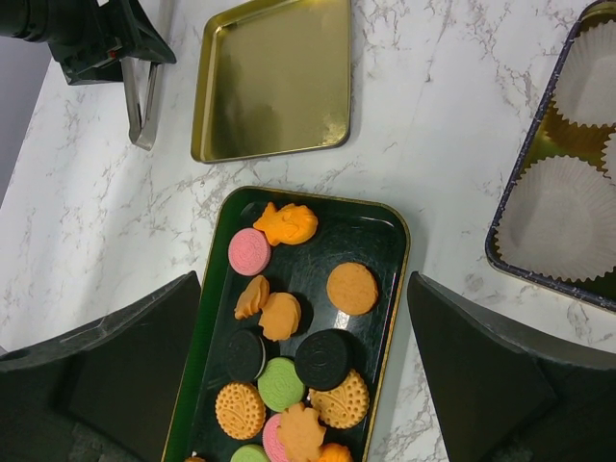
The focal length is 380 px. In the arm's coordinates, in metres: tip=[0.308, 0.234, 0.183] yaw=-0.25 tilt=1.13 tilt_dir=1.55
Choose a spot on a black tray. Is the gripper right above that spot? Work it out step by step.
Black tray: at (391, 288)
Spot straight below the gripper: (394, 298)
Error right in the image ~ -0.002 m
Error up in the image ~ 0.008 m
Image right, in the arm's axes = (cos(yaw), sin(yaw)) = (cos(-0.25), sin(-0.25)) = (0.969, -0.247)
Image up, in the arm's axes = (-sin(yaw), cos(yaw)) = (0.247, 0.969)
Move = error right * image right + error up * image up = -0.002 * (0.969, -0.247) + 0.008 * (0.247, 0.969) = (0.000, 0.008) m
Target = tip + move = (0.308, 0.234) + (0.000, 0.008) = (0.308, 0.242) m
Distance to move = sqrt(0.000**2 + 0.008**2) = 0.008 m
Lined up (within 0.02 m)? 0.008 < 0.02, so yes
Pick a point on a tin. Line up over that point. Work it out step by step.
Tin: at (537, 125)
Spot straight below the gripper: (394, 298)
Error right in the image ~ 0.105 m
Error up in the image ~ 0.101 m
Image right, in the arm's axes = (cos(yaw), sin(yaw)) = (cos(-0.25), sin(-0.25)) = (0.969, -0.247)
Image up, in the arm's axes = (-sin(yaw), cos(yaw)) = (0.247, 0.969)
Move = error right * image right + error up * image up = 0.105 * (0.969, -0.247) + 0.101 * (0.247, 0.969) = (0.127, 0.072) m
Target = tip + move = (0.308, 0.234) + (0.127, 0.072) = (0.435, 0.306) m
Distance to move = sqrt(0.127**2 + 0.072**2) = 0.146 m
Lined up before moving (within 0.02 m)? 0.146 >= 0.02, so no
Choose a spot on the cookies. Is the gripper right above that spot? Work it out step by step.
Cookies: at (297, 356)
Spot straight below the gripper: (394, 298)
Error right in the image ~ -0.076 m
Error up in the image ~ -0.044 m
Image right, in the arm's axes = (cos(yaw), sin(yaw)) = (cos(-0.25), sin(-0.25)) = (0.969, -0.247)
Image up, in the arm's axes = (-sin(yaw), cos(yaw)) = (0.247, 0.969)
Move = error right * image right + error up * image up = -0.076 * (0.969, -0.247) + (-0.044) * (0.247, 0.969) = (-0.085, -0.024) m
Target = tip + move = (0.308, 0.234) + (-0.085, -0.024) = (0.223, 0.210) m
Distance to move = sqrt((-0.085)**2 + (-0.024)**2) = 0.088 m
Lined up (within 0.02 m)? 0.088 >= 0.02, so no
